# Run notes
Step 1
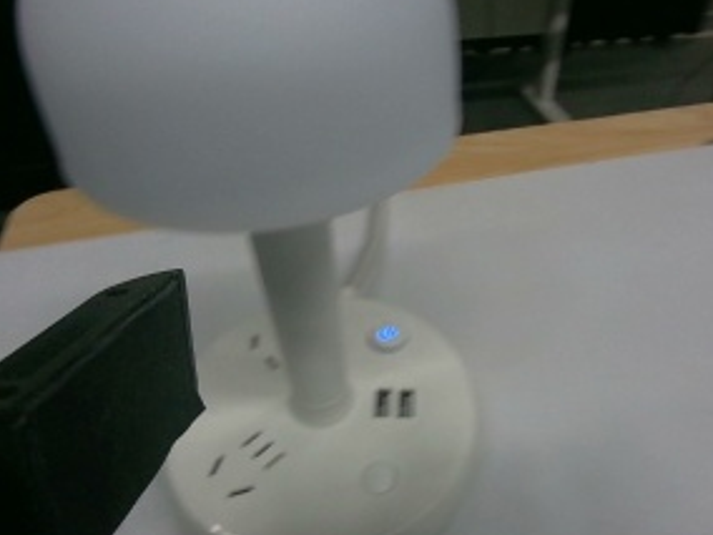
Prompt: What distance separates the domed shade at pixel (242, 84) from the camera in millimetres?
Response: 91

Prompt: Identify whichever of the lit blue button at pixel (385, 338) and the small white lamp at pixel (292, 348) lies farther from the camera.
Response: lit blue button

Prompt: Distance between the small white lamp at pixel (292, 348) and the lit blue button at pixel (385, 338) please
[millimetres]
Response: 60

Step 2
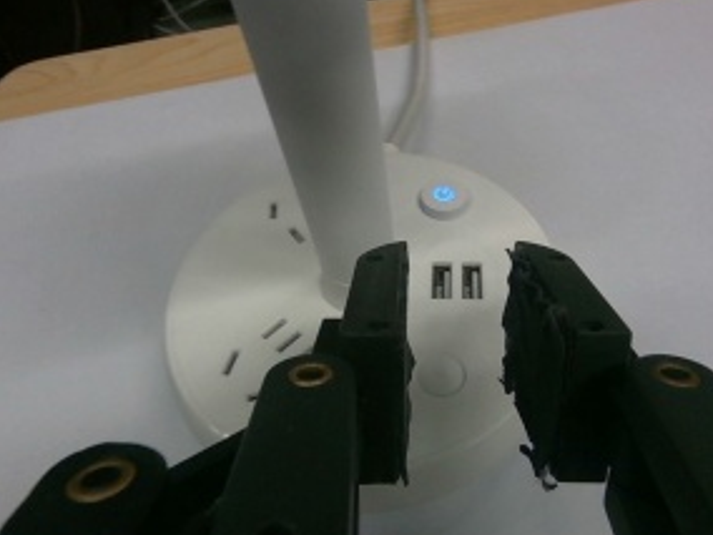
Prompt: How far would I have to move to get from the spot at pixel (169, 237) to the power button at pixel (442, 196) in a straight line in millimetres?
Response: 114

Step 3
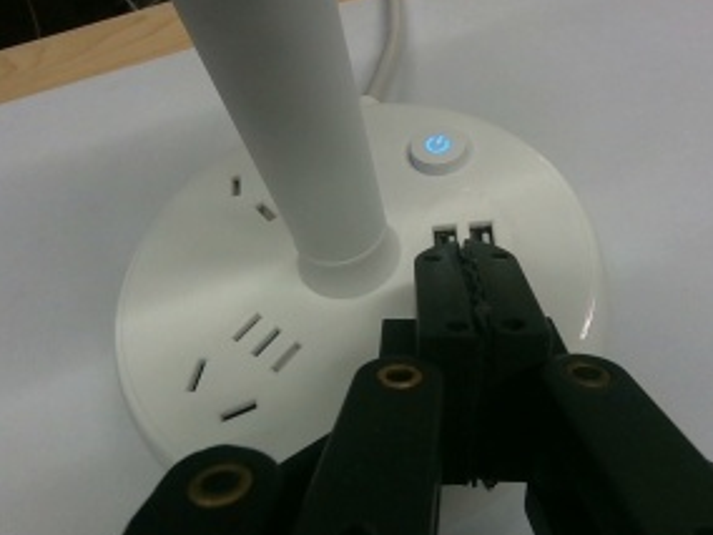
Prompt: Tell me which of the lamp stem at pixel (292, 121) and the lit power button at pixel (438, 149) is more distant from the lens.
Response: lit power button

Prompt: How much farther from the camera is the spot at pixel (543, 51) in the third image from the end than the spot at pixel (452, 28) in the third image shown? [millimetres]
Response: 1362

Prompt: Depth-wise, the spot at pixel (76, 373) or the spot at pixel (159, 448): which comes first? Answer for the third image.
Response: spot at pixel (159, 448)

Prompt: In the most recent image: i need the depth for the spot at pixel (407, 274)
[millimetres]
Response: 124

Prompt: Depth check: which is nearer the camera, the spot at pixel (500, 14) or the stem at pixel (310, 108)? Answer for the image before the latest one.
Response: stem at pixel (310, 108)

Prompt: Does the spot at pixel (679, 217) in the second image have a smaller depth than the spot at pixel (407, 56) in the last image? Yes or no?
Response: yes

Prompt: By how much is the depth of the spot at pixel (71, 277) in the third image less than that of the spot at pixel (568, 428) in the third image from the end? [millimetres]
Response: 35

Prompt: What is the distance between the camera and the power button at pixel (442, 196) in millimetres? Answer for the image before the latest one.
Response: 172

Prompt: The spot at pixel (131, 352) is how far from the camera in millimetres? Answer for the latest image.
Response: 127

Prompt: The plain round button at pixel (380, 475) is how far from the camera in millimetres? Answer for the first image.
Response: 182

